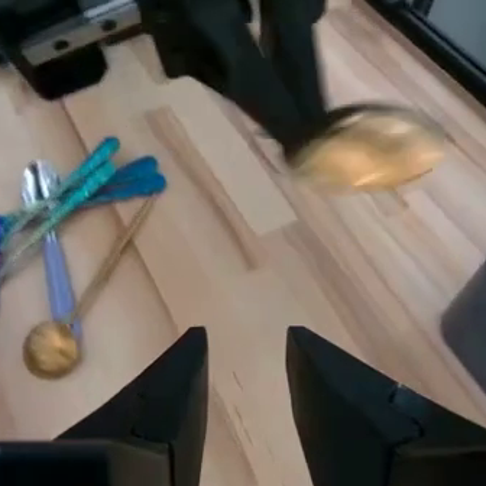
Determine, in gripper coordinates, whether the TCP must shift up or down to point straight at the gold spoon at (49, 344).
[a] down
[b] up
a
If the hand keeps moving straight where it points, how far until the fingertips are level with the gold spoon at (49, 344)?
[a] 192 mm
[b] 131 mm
a
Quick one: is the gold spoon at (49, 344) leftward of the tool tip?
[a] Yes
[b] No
a
